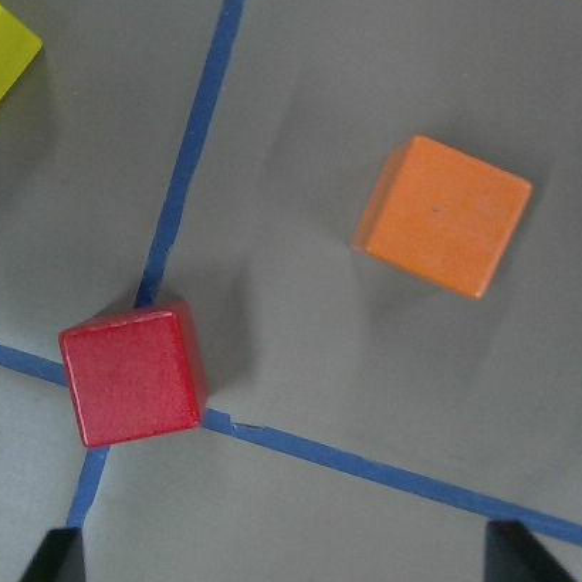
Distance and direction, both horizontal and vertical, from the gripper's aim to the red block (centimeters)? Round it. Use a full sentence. The planar move that aligns the end effector with the red block is 5 centimeters left and 2 centimeters up.
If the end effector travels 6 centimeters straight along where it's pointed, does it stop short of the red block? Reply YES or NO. YES
